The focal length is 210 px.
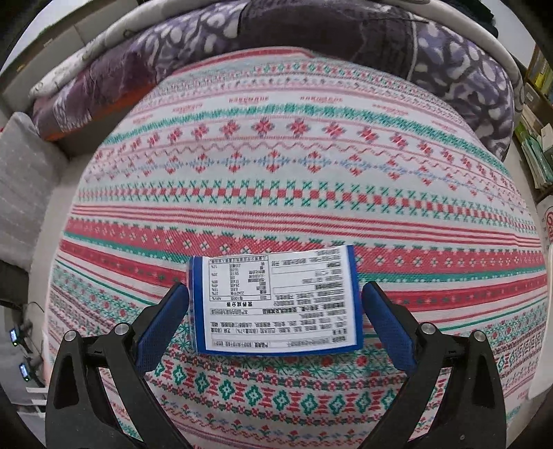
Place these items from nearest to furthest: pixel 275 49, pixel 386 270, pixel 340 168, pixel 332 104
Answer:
pixel 386 270
pixel 340 168
pixel 332 104
pixel 275 49

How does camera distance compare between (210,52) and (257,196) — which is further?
(210,52)

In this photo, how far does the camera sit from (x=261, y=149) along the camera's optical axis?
0.517ft

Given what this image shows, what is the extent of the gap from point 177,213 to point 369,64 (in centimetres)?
32.0

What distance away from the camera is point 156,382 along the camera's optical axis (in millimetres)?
107

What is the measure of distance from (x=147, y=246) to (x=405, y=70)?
1.289 ft

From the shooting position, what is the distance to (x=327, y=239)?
133 millimetres

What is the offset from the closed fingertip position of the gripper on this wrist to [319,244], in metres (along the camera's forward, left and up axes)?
(0.004, -0.026, 0.025)

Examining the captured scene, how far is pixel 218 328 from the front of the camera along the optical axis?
0.343 ft

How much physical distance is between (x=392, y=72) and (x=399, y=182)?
23.0cm

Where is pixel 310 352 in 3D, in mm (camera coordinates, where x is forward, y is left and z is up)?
(95, -17, -65)

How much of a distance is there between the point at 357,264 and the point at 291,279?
4.6 cm

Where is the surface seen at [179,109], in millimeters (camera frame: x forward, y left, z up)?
(198, 111, 133)

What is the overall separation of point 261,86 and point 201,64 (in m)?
0.161

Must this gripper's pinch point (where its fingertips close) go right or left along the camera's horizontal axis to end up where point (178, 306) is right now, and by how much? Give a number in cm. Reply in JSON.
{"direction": "left", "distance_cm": 5.1}

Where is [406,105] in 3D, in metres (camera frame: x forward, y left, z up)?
(0.173, -0.142, 0.132)

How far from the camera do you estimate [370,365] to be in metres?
0.101

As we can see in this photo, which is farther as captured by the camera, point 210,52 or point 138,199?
point 210,52

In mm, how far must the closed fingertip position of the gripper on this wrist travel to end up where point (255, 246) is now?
29

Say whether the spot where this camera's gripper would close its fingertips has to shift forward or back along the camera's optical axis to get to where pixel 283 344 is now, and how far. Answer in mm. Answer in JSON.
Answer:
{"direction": "back", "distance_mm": 31}

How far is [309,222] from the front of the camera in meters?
0.137

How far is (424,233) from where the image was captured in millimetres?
125

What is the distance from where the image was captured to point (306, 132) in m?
0.158

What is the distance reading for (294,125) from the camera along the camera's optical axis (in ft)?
0.528

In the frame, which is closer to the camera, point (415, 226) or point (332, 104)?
point (415, 226)

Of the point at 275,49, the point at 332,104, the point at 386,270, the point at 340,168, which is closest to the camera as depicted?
the point at 386,270

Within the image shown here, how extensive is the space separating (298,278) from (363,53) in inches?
12.50
